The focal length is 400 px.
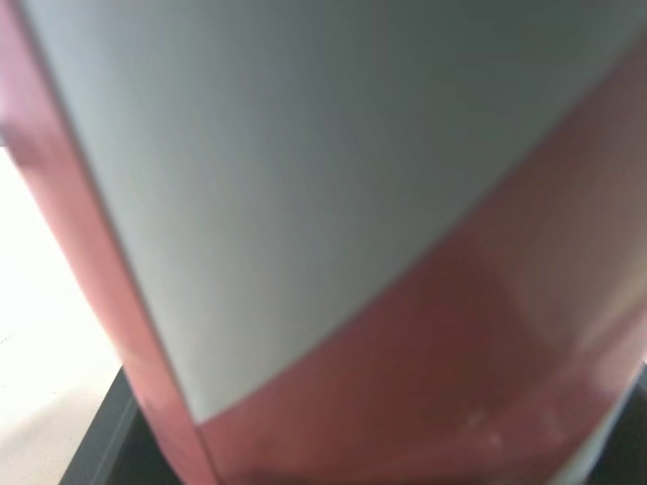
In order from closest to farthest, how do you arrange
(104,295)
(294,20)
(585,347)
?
1. (294,20)
2. (104,295)
3. (585,347)

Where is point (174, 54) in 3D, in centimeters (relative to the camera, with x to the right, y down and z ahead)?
(-1.9, -2.4, 5.0)

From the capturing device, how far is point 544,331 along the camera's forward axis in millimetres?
63

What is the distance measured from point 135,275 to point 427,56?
5.1cm

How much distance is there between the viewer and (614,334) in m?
0.08

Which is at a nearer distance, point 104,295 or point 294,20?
point 294,20

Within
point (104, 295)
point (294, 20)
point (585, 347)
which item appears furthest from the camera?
point (585, 347)

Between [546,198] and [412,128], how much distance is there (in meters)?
0.02

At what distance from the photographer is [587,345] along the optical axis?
3.78 inches

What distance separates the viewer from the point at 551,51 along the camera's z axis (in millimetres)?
81

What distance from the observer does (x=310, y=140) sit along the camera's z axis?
0.05 m

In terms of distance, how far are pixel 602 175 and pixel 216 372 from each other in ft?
0.20

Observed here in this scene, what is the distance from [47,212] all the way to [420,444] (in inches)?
2.94

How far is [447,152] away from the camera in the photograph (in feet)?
0.17

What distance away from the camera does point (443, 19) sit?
46mm

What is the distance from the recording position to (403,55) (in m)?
0.05

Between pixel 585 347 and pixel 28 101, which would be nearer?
pixel 28 101

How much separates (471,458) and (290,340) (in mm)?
32

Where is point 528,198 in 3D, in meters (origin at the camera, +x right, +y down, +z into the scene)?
(0.027, -0.006, 0.053)

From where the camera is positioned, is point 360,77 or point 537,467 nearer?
point 360,77

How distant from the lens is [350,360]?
53 mm

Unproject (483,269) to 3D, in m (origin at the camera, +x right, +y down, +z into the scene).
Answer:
(0.021, 0.004, 0.053)

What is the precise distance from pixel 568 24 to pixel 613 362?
0.08 metres
